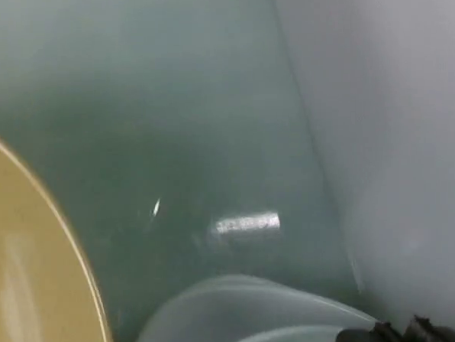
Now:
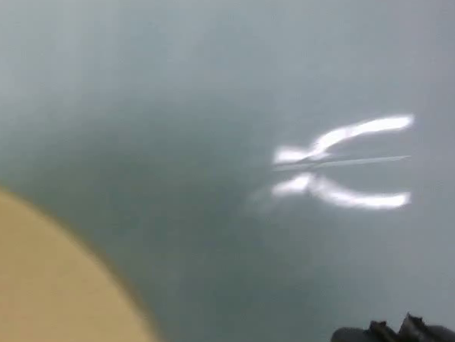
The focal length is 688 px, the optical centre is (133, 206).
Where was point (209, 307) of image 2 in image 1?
[104, 235]
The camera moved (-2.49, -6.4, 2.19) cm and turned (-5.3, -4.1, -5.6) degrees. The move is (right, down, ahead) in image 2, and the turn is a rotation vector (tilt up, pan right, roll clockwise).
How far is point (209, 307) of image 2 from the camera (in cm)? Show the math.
In image 1: (104, 235)
Lens distortion: small
Without the rotation = (104, 235) rotated by (5.3, 4.1, 5.6) degrees = (154, 171)
Parallax in y = 171 − 307 = -136 px
Pixels from centre = 171 − 206 = -35 px
Depth = (focal length × move down − pixels from centre × move ahead) ÷ parallax = (688 × (-6.4) − (-35) × 2.19) ÷ (-136) = (-4403.2 − (-76.65)) ÷ (-136) = -4326.55 ÷ (-136) = 31.8 cm
